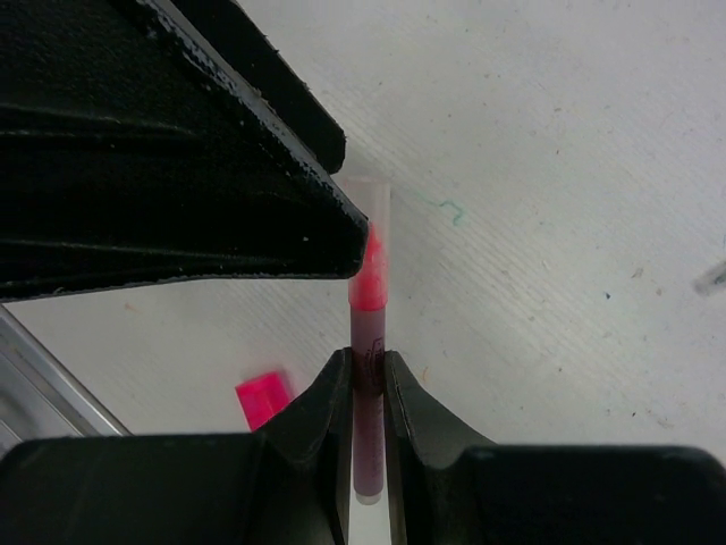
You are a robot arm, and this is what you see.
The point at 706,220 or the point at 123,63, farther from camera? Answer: The point at 706,220.
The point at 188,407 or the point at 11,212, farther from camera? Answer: The point at 188,407.
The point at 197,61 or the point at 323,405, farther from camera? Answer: The point at 323,405.
